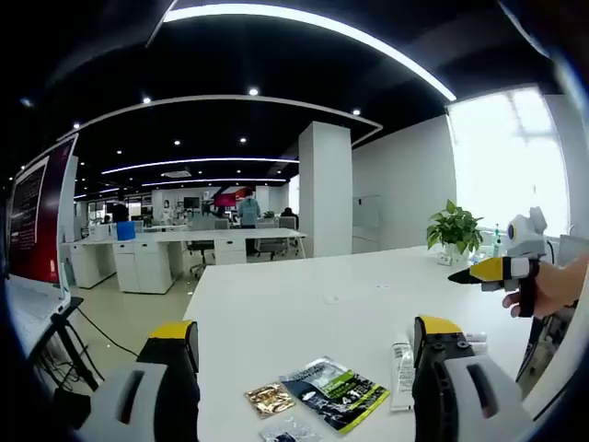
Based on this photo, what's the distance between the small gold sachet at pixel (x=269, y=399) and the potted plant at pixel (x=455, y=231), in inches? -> Looks like 45.5 in.
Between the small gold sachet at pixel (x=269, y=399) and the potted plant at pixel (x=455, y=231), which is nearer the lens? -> the small gold sachet
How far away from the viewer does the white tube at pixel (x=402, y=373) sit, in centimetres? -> The depth is 25.6 cm.
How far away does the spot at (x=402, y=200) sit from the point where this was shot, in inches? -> Estimated at 111.2 in.
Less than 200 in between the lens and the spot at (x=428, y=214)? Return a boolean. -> true
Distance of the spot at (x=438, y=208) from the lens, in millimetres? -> Somewhere near 2204 mm.
